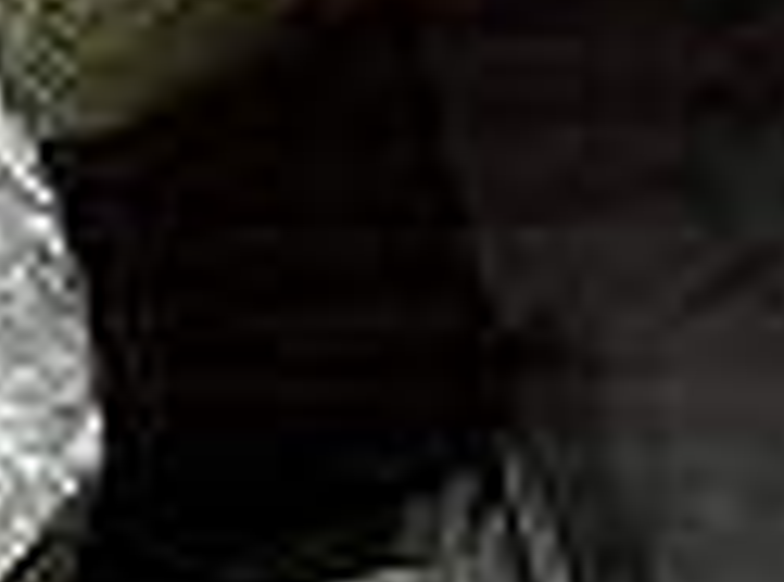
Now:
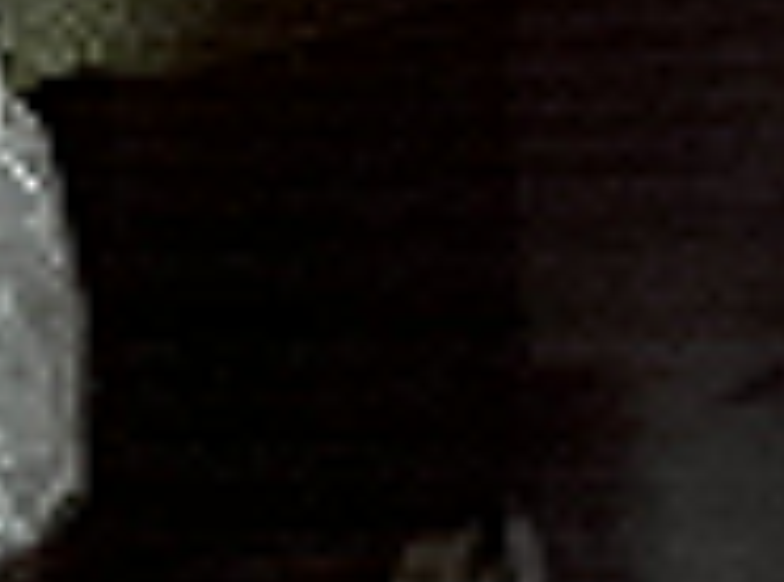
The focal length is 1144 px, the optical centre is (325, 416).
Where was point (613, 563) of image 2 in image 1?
[608, 488]
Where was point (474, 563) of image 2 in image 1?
[473, 509]
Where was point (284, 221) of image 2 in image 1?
[230, 238]
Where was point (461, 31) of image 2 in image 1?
[364, 27]
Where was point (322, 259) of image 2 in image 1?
[272, 265]
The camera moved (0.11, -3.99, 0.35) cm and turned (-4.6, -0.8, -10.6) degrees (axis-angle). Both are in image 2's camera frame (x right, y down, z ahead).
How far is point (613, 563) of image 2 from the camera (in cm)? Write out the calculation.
Same point in image 1: (608, 488)
Lens distortion: small
Without the rotation = (608, 488) rotated by (4.6, 0.8, 10.6) degrees = (614, 449)
Parallax in y = 449 - 563 = -114 px
Pixels from centre = 449 - 416 = 33 px
Depth = (focal length * move down - pixels from centre * move ahead) / parallax = (1144 * (-3.99) - 33 * 0.35) / (-114) = (-4564.56 - 11.55) / (-114) = -4576.11 / (-114) = 40.1 cm
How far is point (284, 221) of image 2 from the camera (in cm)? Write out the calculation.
Same point in image 1: (230, 238)
Lens distortion: small
Without the rotation = (230, 238) rotated by (4.6, 0.8, 10.6) degrees = (288, 130)
Parallax in y = 130 - 221 = -91 px
Pixels from centre = 130 - 416 = -286 px
Depth = (focal length * move down - pixels from centre * move ahead) / parallax = (1144 * (-3.99) - (-286) * 0.35) / (-91) = (-4564.56 - (-100.1)) / (-91) = -4464.46 / (-91) = 49.1 cm
